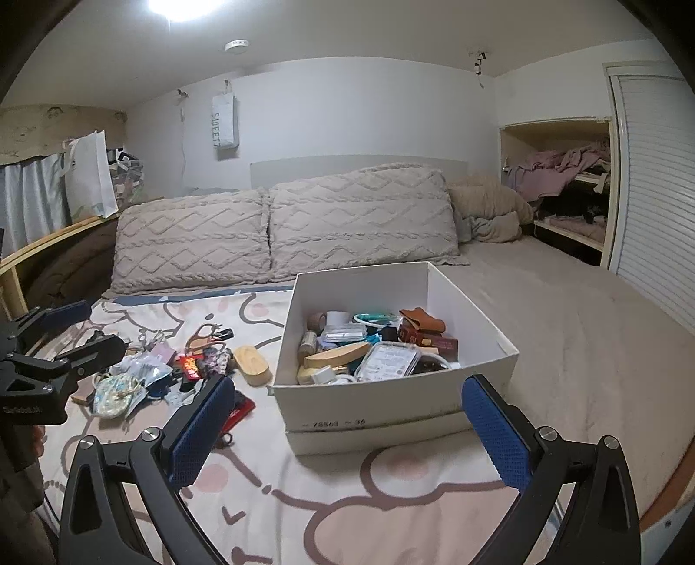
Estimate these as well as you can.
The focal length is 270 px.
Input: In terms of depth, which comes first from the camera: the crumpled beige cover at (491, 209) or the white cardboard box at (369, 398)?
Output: The white cardboard box, by the look of it.
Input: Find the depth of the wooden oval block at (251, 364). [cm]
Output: I'd say 40.0 centimeters.
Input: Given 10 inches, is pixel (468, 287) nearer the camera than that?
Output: no
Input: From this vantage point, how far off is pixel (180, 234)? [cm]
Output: Approximately 78.5 centimeters.
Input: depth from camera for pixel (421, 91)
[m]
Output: The depth is 1.056 meters.
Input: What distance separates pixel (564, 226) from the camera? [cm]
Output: Around 91.7 centimeters.
